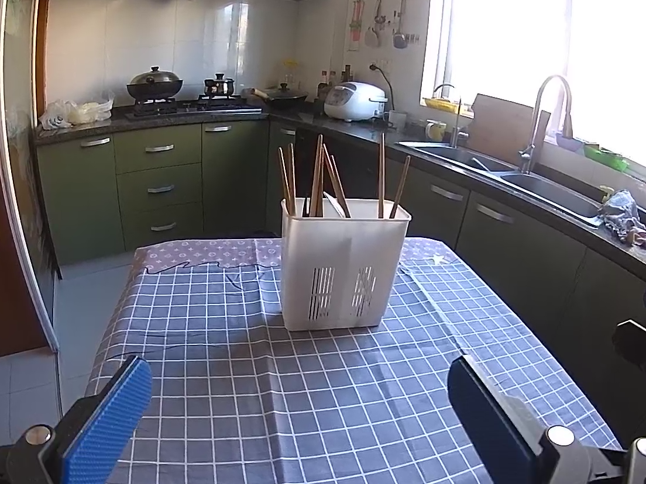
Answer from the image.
Question: How far back from the lens is the blue checked cloth?
Answer: 27.4cm

Question: How wide must the gripper open to fit around the white utensil holder at 339,264?
Answer: 13.7cm

Question: Compute the norm of the vector from the white utensil holder at 339,264 to the blue checked cloth at 290,477.
Answer: 23.5cm

